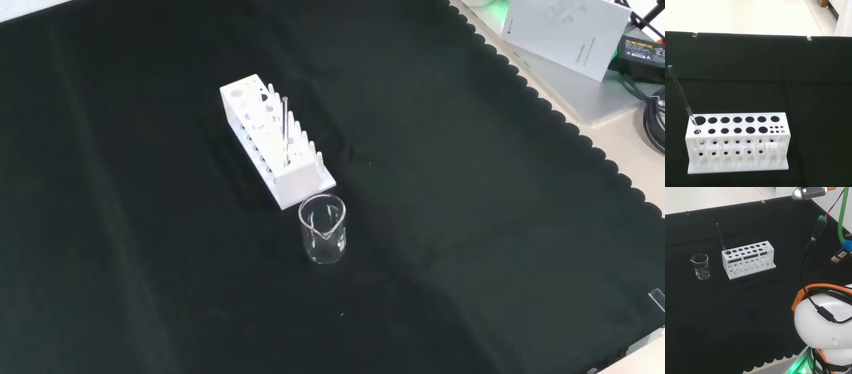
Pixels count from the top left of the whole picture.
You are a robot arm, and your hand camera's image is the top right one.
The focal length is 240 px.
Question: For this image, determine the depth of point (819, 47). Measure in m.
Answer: 1.009

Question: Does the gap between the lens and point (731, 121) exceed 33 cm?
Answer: Yes

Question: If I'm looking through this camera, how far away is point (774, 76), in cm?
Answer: 83.6

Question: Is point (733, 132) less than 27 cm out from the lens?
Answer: No

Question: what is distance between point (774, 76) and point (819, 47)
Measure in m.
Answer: 0.297

